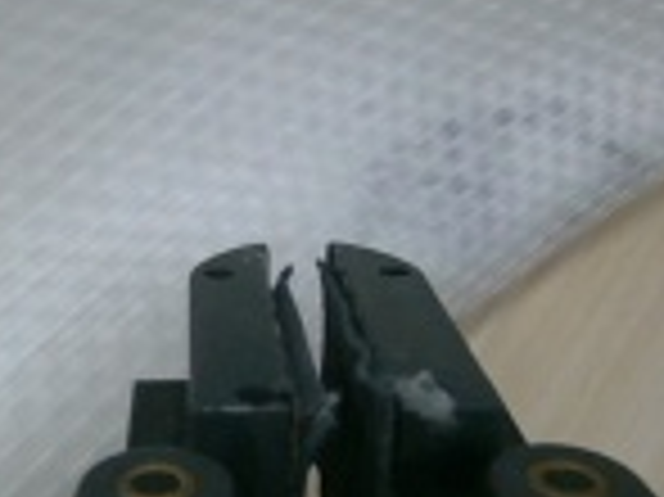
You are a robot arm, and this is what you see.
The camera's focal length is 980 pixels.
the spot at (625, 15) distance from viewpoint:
16.5 cm
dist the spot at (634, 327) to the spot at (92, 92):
8.8 cm
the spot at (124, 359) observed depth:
12.7 cm
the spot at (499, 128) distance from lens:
15.7 cm
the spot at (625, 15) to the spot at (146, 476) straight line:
12.5 cm
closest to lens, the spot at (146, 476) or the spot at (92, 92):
the spot at (146, 476)
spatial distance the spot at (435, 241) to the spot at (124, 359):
4.9 cm
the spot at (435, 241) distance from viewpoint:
14.6 cm
